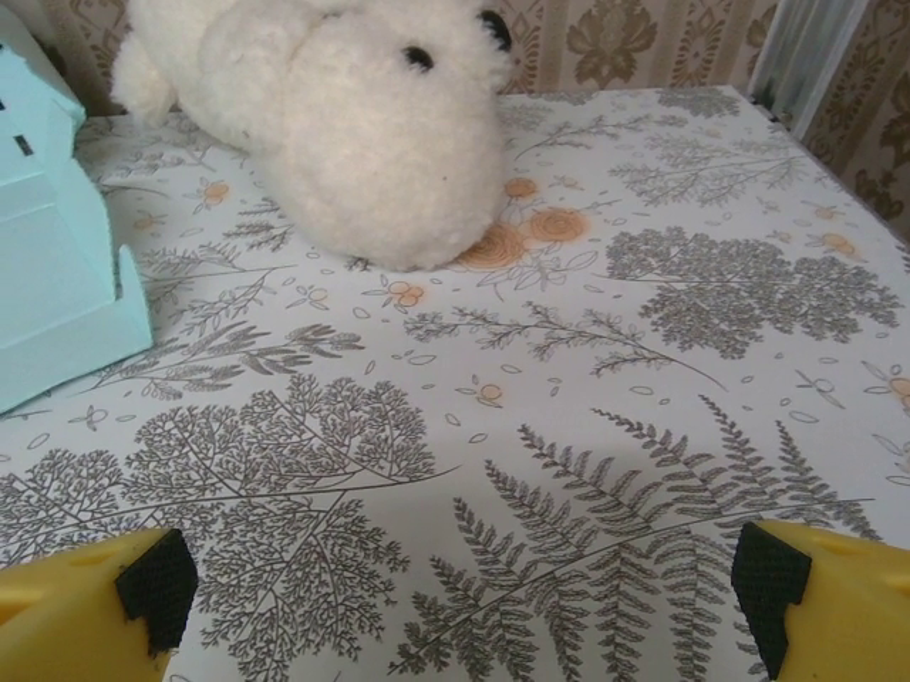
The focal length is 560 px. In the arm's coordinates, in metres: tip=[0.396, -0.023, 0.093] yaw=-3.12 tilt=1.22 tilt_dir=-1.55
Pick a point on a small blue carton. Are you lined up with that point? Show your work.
Small blue carton: at (74, 309)
Going straight down, the gripper lands at: (466, 677)
Error right in the picture: about -0.172 m
Error up in the picture: about 0.146 m
Picture right, in the arm's axes = (cos(yaw), sin(yaw)) = (cos(-3.12), sin(-3.12)) = (-1.000, -0.022)
Picture up, in the arm's axes = (-sin(yaw), cos(yaw)) = (0.022, -1.000)
Move = error right * picture right + error up * picture up = -0.172 * (-1.000, -0.022) + 0.146 * (0.022, -1.000) = (0.175, -0.142) m
Goal = tip + move = (0.396, -0.023) + (0.175, -0.142) = (0.571, -0.165) m
Length of the move = sqrt(0.175^2 + (-0.142)^2) = 0.225 m
Lined up (within 0.02 m)? 0.225 >= 0.02, so no
